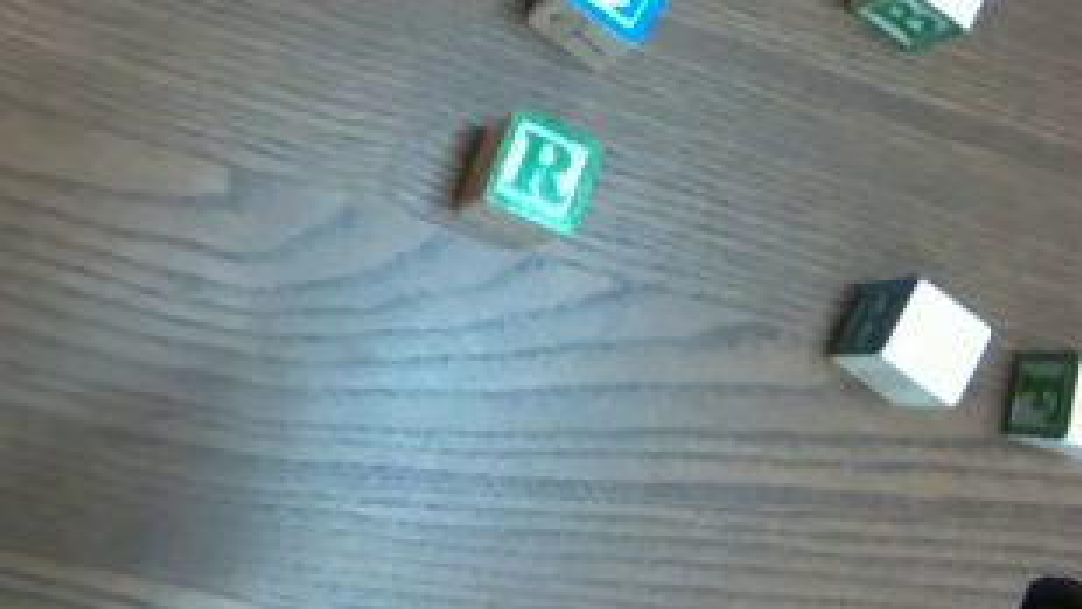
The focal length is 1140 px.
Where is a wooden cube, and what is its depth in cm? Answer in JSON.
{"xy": [908, 344], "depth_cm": 35.4}
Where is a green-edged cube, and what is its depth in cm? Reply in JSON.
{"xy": [526, 187], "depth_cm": 33.2}
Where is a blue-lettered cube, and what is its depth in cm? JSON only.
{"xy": [597, 8], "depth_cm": 34.3}
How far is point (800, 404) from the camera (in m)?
0.377
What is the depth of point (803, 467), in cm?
37.5
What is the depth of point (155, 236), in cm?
33.9
